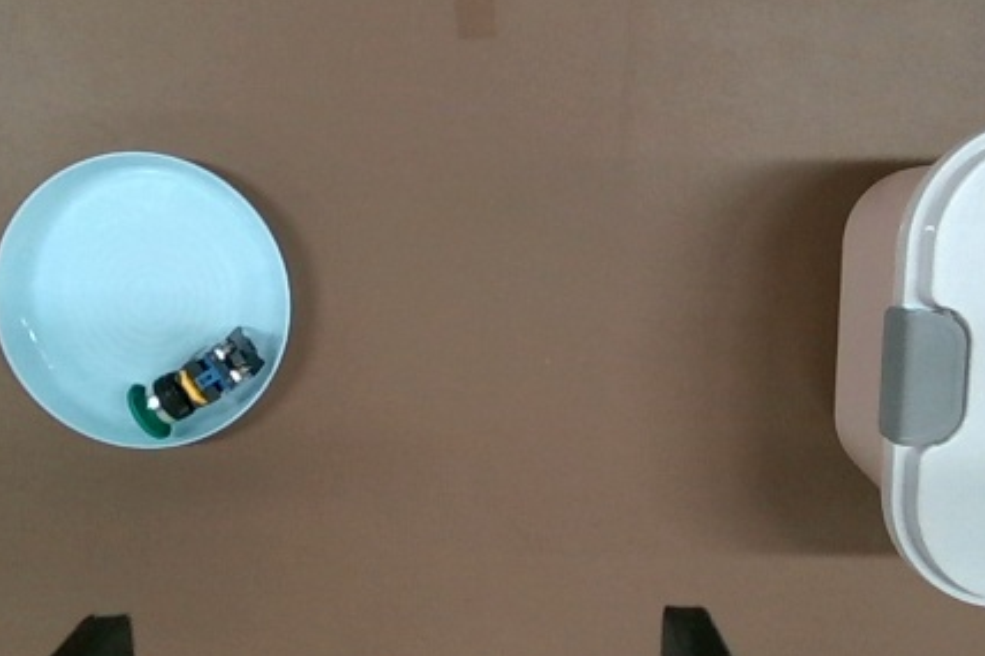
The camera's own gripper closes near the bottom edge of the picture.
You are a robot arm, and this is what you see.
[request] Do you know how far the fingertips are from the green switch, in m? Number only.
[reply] 0.401
